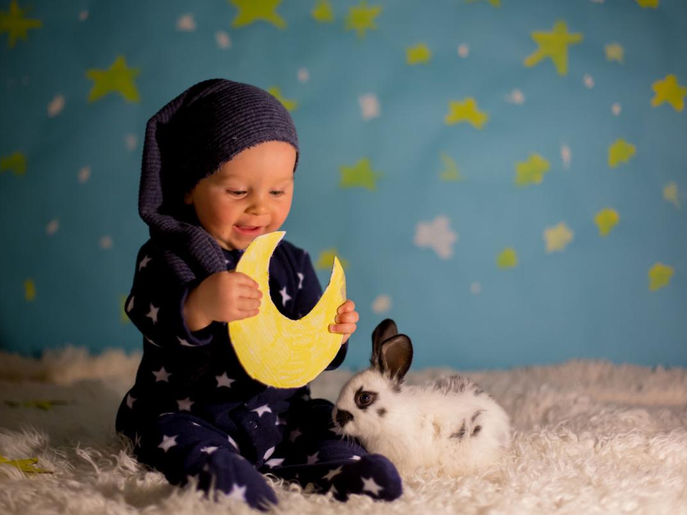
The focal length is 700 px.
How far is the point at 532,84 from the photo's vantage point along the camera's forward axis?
1.94 meters

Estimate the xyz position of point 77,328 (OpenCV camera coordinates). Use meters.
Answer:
(-0.74, 0.20, 1.92)

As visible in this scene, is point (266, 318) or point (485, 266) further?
point (485, 266)

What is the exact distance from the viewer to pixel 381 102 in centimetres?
190

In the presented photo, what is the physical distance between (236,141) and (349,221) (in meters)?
0.95

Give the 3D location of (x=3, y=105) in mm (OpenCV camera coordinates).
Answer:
(-908, -405, 1844)

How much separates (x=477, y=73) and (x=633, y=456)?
117cm

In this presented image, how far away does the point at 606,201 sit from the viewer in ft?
6.52

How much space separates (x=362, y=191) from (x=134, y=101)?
25.9 inches

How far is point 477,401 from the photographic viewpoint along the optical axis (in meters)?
1.05

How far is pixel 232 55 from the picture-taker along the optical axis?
1.85 m

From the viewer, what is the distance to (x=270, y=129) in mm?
1028

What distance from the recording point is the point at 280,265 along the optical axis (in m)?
1.17

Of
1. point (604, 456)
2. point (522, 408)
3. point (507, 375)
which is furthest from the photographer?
point (507, 375)

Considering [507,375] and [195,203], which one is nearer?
[195,203]

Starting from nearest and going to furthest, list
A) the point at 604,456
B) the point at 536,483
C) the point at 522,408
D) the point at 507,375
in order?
the point at 536,483
the point at 604,456
the point at 522,408
the point at 507,375

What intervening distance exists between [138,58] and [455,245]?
100cm

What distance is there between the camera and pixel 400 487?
0.85 metres

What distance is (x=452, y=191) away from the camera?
1945 mm

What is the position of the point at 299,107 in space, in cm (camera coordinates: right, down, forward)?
(-12, -40, 188)

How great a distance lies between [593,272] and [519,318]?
251mm

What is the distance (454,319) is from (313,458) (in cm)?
104

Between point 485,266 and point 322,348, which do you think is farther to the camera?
point 485,266
